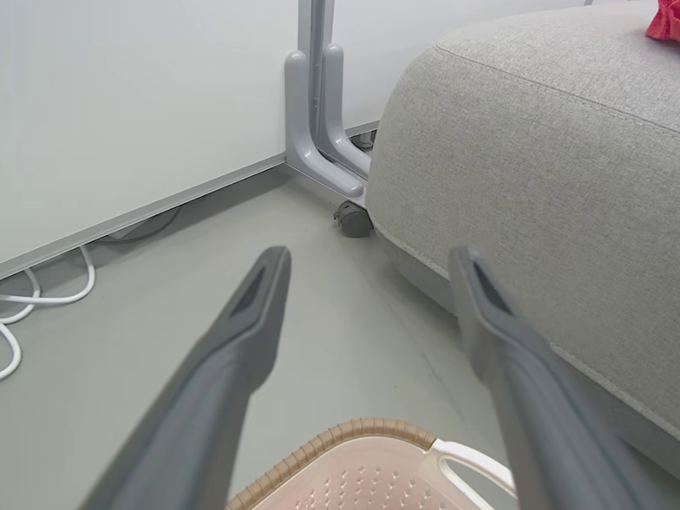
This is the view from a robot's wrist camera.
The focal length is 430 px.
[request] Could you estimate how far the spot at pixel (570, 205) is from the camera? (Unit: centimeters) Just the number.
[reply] 31.8
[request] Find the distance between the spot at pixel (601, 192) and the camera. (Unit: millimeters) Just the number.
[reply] 299
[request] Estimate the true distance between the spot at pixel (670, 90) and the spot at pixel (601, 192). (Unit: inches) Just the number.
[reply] 3.7
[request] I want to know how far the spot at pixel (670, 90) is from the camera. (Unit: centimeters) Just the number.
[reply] 28.4
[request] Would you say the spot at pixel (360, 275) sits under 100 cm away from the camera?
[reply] Yep
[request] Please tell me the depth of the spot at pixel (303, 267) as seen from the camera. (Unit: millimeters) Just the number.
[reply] 627
